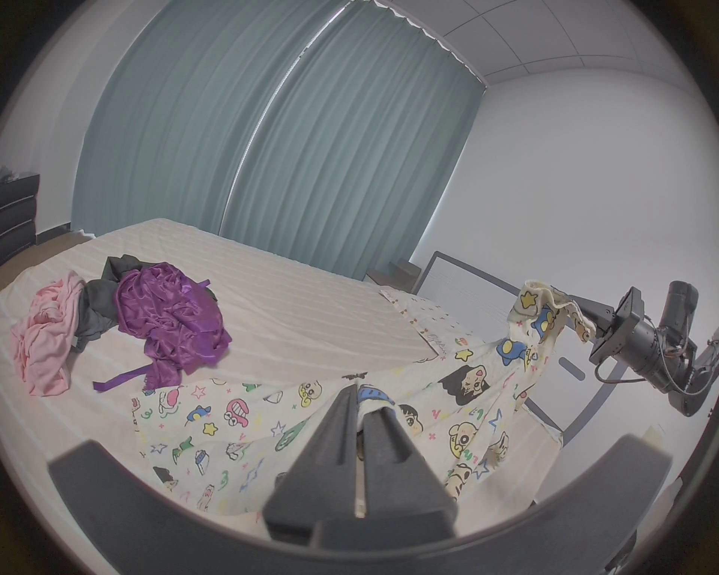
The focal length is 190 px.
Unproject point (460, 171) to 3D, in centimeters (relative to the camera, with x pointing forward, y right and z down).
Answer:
(149.4, 94.8, -107.3)

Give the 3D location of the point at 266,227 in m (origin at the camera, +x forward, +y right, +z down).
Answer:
(1.322, -0.680, -0.448)

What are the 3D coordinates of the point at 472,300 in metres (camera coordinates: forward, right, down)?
(1.140, 0.735, 0.087)

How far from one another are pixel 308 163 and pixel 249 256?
81.5 cm

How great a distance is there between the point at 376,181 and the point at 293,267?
0.981m

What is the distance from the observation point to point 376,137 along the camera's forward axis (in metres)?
1.285

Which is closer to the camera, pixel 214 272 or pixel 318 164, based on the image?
pixel 214 272

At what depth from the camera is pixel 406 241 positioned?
180.0cm

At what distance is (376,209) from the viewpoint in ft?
5.069

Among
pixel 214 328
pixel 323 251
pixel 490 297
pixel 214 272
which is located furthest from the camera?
pixel 323 251

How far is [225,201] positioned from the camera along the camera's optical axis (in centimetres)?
113.5

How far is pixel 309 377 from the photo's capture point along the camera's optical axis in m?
0.420

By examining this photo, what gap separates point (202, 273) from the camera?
0.584 meters

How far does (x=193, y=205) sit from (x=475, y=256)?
2045 millimetres

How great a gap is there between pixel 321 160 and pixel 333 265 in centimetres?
83.3

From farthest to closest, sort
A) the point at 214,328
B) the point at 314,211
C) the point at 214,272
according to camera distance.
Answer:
1. the point at 314,211
2. the point at 214,272
3. the point at 214,328

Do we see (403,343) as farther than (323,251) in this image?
No

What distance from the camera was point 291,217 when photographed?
53.32 inches

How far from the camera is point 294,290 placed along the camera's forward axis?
81.4 centimetres

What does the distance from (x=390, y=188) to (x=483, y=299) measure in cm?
111.4

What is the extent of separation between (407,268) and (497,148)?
133.3cm

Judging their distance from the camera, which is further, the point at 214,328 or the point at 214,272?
the point at 214,272

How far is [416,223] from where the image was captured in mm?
1737
